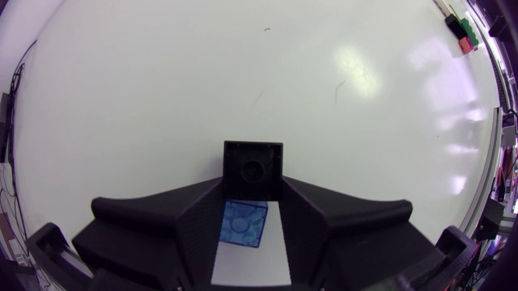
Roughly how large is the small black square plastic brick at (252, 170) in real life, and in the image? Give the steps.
Actual size ≈ 3.3 cm
Endpoints: (251, 200), (254, 143)
Size in pixels = √((254 - 251)² + (200 - 143)²) = 57 px
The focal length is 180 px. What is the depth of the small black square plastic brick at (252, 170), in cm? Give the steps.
Depth = focal length · actual size / size in pixels = 180 · 3.3 / 57 = 10.4 cm
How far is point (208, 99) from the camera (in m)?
0.13
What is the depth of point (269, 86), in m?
0.13
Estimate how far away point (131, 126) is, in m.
0.13
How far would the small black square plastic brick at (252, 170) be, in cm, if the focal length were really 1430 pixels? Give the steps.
Depth = focal length · actual size / size in pixels = 1430 · 3.3 / 57 = 82.8 cm
